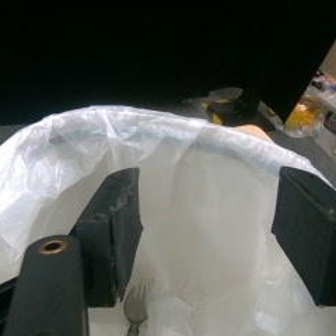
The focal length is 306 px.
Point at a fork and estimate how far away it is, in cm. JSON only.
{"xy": [135, 308], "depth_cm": 30.4}
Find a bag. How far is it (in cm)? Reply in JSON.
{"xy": [24, 182], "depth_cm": 16.3}
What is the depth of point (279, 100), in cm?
146.3
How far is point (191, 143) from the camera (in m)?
0.210
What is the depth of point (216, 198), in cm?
23.6
